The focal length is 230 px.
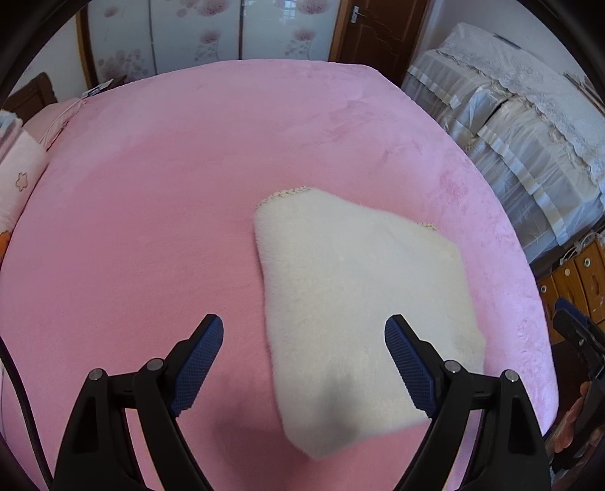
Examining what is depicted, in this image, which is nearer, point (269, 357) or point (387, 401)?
point (387, 401)

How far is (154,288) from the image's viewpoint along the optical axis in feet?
0.877

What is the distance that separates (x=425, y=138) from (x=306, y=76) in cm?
55.1

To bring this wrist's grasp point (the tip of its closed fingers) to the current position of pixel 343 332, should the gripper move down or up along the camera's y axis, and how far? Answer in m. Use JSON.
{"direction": "down", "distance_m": 0.045}

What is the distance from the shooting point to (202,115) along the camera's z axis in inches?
20.37

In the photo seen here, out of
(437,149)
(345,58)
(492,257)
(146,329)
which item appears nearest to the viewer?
(146,329)

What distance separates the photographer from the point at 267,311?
0.264 meters

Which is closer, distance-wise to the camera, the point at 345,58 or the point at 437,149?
the point at 437,149

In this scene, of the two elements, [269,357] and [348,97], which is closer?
[269,357]

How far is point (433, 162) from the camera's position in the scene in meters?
0.497

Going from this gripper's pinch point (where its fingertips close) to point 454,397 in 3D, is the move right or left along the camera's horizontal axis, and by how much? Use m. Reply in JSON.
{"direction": "right", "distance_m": 0.051}

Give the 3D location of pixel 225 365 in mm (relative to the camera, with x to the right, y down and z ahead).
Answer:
(-86, 124, 237)

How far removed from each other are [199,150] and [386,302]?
1.516 ft

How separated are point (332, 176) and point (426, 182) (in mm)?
222

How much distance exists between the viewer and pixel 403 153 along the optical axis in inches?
19.47

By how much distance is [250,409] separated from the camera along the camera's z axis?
21.7cm

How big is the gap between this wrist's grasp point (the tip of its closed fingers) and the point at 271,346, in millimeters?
136

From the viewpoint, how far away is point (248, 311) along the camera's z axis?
27.1cm

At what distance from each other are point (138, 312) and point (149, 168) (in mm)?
321

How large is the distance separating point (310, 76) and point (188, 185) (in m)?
0.753

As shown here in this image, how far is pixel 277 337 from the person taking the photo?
244 millimetres

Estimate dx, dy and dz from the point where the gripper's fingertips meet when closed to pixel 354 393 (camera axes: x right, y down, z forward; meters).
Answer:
(0.054, 0.101, 0.069)

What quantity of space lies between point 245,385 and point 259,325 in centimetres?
7.4

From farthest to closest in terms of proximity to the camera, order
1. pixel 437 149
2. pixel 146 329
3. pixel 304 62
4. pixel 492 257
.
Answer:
pixel 304 62
pixel 437 149
pixel 492 257
pixel 146 329

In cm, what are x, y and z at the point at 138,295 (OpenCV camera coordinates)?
(-22.0, 5.3, 26.0)

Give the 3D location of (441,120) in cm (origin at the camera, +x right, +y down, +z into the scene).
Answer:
(86.5, -83.6, 105.4)

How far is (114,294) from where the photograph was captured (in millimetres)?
254
